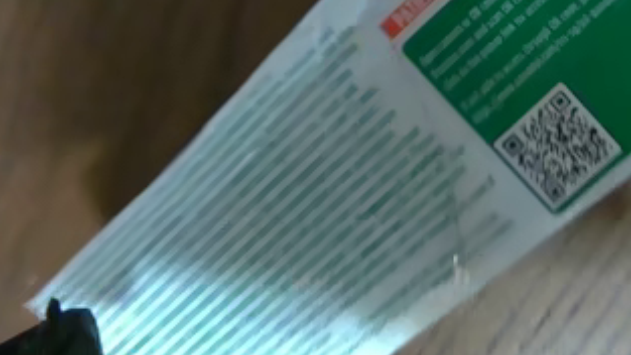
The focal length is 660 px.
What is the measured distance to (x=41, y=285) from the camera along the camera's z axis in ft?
0.533

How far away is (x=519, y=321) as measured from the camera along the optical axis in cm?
12.7

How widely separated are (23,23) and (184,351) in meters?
0.079

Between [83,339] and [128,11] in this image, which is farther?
[128,11]

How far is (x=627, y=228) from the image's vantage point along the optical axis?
0.116m

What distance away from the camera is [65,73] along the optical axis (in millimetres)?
148

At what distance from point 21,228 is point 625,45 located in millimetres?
136

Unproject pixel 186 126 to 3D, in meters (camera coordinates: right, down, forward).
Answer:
(-0.026, -0.011, 0.141)

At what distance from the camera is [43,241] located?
0.523ft

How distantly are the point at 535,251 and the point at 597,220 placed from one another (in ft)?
0.043

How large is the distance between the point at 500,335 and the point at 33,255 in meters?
0.106

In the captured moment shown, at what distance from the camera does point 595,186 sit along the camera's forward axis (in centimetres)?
9.4

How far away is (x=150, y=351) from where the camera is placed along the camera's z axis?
0.413ft

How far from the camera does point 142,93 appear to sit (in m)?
0.143

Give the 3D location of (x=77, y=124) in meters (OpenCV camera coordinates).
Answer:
(-0.050, -0.012, 0.150)

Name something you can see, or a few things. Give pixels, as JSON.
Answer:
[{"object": "Panadol pack", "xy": [422, 111]}]
